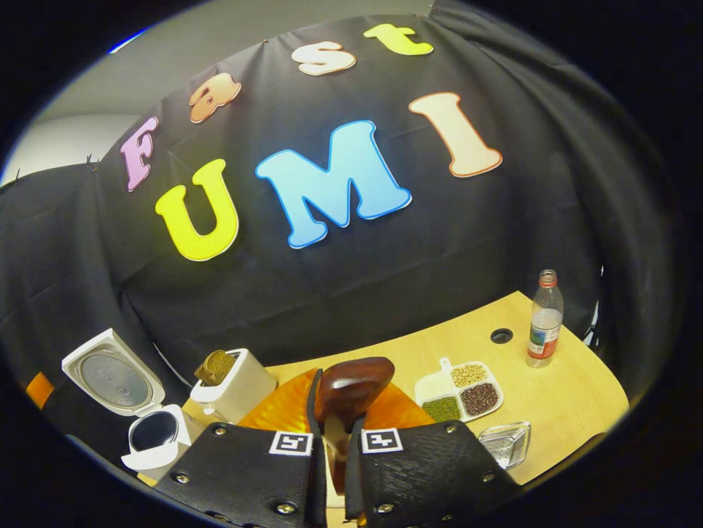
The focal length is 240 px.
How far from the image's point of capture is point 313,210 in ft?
1.900

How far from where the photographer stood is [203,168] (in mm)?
553

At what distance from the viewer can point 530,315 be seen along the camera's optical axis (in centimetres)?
46.4

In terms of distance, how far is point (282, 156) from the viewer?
54.5 cm

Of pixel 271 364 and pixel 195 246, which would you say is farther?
pixel 271 364

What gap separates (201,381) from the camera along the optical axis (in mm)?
404

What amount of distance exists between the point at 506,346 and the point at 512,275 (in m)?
0.285

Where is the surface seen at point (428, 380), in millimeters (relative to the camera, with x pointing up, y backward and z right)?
(-278, -427, 169)

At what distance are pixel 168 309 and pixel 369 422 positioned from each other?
913 millimetres

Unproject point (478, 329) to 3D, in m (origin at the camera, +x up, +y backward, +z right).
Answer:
(-0.186, -0.518, 0.330)

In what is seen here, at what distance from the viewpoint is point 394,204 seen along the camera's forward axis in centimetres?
56.5

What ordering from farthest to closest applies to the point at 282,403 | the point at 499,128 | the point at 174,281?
the point at 174,281 > the point at 499,128 > the point at 282,403

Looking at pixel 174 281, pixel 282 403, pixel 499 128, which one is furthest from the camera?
pixel 174 281

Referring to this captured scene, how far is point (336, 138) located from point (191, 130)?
1.678ft

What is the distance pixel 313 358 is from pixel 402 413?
0.692 m

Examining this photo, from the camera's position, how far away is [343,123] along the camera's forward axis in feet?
1.702

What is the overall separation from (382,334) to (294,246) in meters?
0.377

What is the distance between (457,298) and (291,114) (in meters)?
0.756

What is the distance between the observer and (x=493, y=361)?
0.398 metres

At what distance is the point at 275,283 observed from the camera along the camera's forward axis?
62.9cm

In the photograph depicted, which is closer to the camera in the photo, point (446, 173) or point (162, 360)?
point (446, 173)

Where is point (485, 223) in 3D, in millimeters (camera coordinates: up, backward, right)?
(127, -563, 370)
